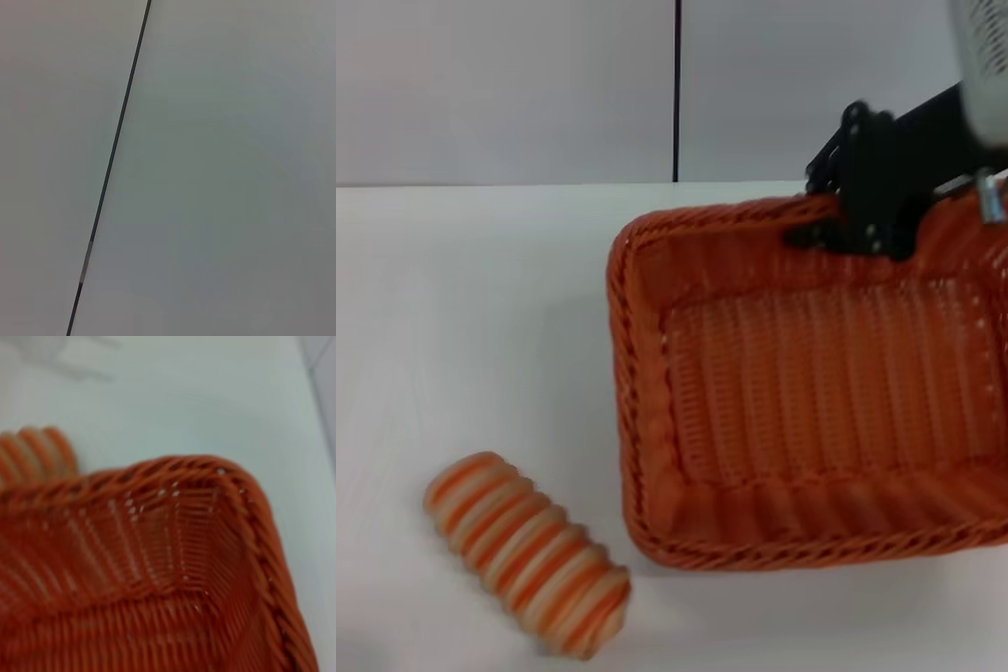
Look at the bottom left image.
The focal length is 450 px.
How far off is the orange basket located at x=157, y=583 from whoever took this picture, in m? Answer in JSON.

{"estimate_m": 0.316}

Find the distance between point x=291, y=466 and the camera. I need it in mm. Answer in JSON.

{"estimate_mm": 444}

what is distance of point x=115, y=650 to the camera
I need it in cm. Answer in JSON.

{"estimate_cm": 29.1}

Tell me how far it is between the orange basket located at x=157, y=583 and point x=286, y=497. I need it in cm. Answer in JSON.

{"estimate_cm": 16.5}

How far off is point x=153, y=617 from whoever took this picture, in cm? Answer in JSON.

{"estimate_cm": 30.7}

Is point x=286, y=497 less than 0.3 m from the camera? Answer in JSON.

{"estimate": false}

